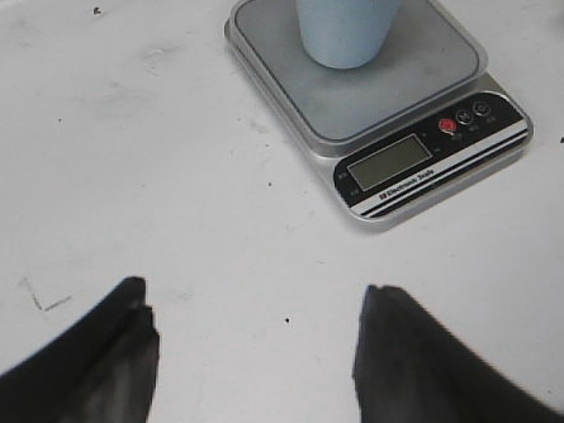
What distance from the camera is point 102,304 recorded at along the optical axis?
106 millimetres

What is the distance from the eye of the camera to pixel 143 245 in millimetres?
407

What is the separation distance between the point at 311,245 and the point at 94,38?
0.806ft

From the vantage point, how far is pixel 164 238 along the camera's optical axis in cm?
40.9

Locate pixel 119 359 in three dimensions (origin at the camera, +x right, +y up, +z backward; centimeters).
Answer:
(-2.5, -2.2, -9.5)

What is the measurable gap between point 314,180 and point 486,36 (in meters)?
0.191

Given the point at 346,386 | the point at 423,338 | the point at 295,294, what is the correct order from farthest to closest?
the point at 295,294, the point at 346,386, the point at 423,338

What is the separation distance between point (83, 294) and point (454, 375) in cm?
34.0

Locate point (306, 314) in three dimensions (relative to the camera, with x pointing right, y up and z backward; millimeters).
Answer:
(15, -63, -386)

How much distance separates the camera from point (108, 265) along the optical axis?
1.315 feet

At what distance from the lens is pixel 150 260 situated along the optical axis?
40.2 centimetres

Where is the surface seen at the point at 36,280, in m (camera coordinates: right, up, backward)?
(-0.156, -0.044, -0.395)

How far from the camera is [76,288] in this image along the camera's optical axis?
39.3 centimetres

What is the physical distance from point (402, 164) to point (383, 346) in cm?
31.1

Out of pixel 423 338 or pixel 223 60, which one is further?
pixel 223 60

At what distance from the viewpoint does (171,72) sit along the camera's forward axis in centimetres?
47.3

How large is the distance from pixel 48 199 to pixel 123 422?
1.155 ft

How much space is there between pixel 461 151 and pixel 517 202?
0.051 meters

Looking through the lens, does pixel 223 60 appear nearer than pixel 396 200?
No

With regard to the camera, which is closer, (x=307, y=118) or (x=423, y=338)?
(x=423, y=338)

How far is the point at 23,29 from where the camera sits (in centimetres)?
49.2

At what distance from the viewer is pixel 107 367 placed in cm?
8.9

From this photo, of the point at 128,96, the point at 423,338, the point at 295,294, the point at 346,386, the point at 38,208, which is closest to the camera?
the point at 423,338
